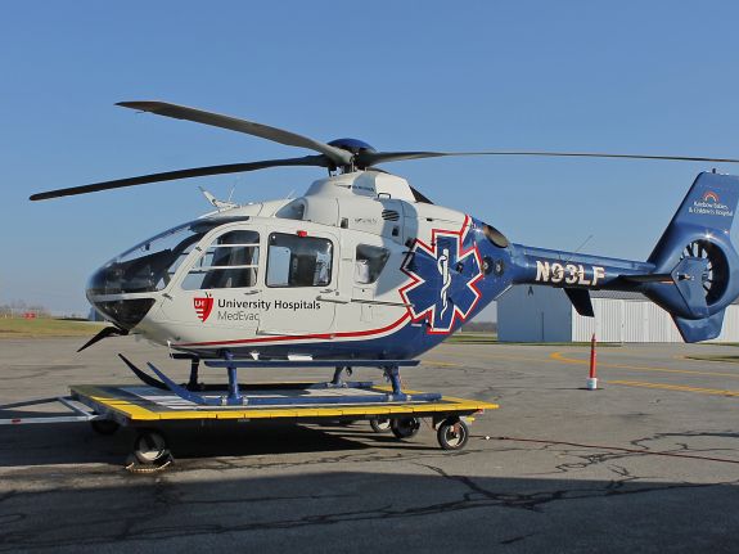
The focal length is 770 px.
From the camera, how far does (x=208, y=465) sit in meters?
8.36

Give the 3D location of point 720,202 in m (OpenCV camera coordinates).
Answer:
(6.86, -1.46, 14.86)

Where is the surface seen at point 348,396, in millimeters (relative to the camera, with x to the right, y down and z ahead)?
(-270, 1570, 10052)

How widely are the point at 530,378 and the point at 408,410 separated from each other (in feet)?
39.8

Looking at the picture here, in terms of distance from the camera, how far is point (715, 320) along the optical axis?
14.4 metres

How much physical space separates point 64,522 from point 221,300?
383 centimetres

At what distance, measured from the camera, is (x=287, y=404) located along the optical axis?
902 centimetres

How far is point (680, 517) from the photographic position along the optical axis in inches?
252

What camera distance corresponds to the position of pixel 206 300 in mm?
9350

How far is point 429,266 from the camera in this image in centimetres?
1089

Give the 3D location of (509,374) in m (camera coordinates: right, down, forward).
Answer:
(4.03, 2.81, 21.98)

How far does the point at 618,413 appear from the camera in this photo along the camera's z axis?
13711 mm

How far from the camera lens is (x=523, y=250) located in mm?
12395

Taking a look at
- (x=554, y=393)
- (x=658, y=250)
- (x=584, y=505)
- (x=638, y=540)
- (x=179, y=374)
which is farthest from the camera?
(x=179, y=374)

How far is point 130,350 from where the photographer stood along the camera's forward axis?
3419 centimetres

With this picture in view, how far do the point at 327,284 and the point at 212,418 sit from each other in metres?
2.60

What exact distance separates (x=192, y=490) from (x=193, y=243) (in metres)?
3.32

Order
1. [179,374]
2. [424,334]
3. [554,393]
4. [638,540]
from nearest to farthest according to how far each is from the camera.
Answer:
[638,540]
[424,334]
[554,393]
[179,374]

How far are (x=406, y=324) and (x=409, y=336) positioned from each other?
19 cm

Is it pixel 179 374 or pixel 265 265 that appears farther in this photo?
pixel 179 374

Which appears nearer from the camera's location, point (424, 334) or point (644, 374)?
point (424, 334)

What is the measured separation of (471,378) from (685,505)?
13.6 m

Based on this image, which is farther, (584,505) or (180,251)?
(180,251)
